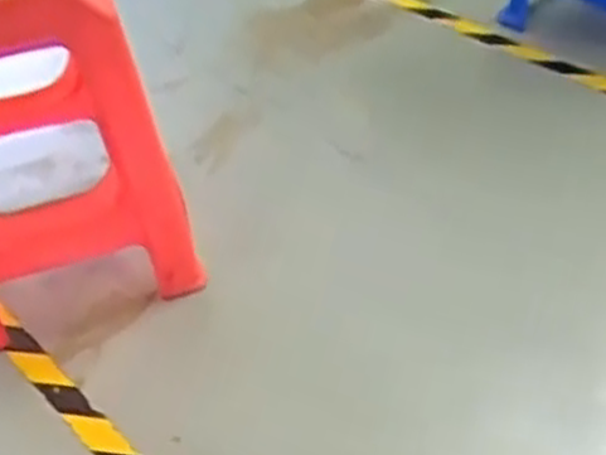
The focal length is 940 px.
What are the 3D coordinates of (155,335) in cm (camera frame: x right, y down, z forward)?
(-21.9, 16.1, 138.8)

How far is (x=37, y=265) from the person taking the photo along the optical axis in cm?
134.2

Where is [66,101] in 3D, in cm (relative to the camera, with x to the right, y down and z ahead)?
(-39.8, -20.8, 162.5)

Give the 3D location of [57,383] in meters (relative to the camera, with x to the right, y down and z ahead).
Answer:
(-0.339, 0.216, 1.284)

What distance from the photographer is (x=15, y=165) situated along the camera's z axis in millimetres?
1749

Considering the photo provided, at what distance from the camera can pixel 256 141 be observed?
1.533 m

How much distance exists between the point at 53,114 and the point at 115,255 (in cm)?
41.7

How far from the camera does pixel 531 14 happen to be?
1.978 meters

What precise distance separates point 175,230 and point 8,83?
42.1 centimetres

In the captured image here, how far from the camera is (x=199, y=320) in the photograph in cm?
142.7

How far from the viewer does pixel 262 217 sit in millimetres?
1513

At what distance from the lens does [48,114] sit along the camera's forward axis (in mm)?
1668

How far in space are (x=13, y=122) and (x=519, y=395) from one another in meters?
0.977

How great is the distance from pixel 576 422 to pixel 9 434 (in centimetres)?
78.8

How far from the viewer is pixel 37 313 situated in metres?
1.374

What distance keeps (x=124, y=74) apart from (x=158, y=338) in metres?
0.377

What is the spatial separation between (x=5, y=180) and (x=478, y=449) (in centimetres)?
99.5

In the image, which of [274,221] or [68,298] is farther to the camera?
[274,221]

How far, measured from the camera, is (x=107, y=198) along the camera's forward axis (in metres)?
1.339
